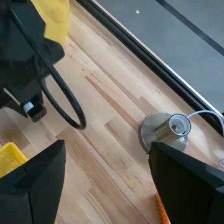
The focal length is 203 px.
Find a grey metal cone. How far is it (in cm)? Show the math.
Location: (166, 129)
Opposite edges: (138, 133), (190, 129)
Apparent size = √((190 − 138)² + (133 − 129)²) = 52 px
Actual size ≈ 10.0 cm
Distance = focal length × actual size ÷ apparent size = 203 × 10.0 ÷ 52 = 39.0 cm
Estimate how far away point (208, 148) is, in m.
0.427
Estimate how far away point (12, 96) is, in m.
0.310
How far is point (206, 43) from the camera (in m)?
1.763
